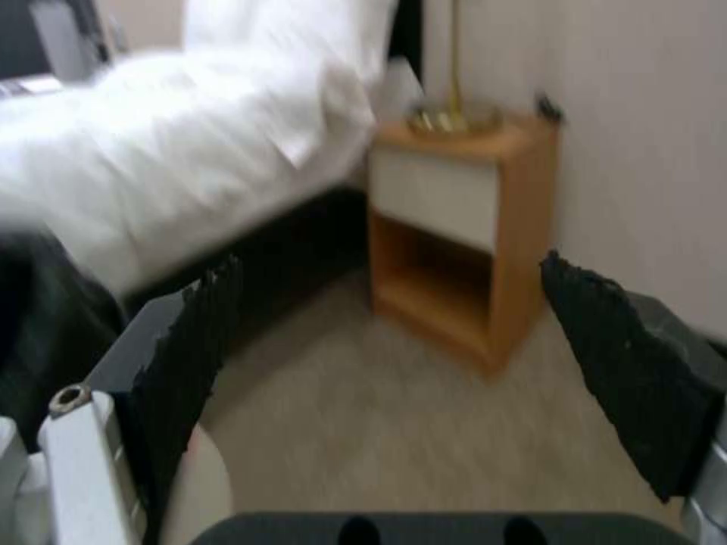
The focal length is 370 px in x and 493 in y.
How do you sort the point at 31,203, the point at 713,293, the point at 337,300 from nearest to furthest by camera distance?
the point at 31,203 < the point at 713,293 < the point at 337,300

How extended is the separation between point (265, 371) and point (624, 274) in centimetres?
100.6

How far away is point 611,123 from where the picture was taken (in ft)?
2.97

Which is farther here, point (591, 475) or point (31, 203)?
point (591, 475)

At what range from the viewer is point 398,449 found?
2.698ft

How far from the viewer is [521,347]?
101.9 centimetres

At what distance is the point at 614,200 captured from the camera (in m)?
0.95

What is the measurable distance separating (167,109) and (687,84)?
3.600 ft

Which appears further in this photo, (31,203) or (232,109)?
(232,109)

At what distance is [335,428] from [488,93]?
84.5 cm

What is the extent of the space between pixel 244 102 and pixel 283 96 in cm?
8.7

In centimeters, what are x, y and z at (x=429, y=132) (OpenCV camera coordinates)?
(15.7, -25.5, 88.5)

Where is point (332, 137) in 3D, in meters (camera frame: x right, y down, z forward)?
(-0.075, -0.243, 0.876)

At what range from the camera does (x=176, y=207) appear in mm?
724

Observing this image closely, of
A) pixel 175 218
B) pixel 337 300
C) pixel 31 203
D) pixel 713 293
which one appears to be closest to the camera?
pixel 31 203

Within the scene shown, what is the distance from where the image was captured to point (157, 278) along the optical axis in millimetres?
758

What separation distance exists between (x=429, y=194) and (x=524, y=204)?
22.0 cm

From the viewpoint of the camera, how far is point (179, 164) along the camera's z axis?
2.390 feet

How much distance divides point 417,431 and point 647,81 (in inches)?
31.36

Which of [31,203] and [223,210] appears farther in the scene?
[223,210]

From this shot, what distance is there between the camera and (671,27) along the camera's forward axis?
0.78 metres

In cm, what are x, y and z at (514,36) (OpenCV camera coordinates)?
(41.2, -48.8, 100.5)

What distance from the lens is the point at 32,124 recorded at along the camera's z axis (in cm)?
62.4
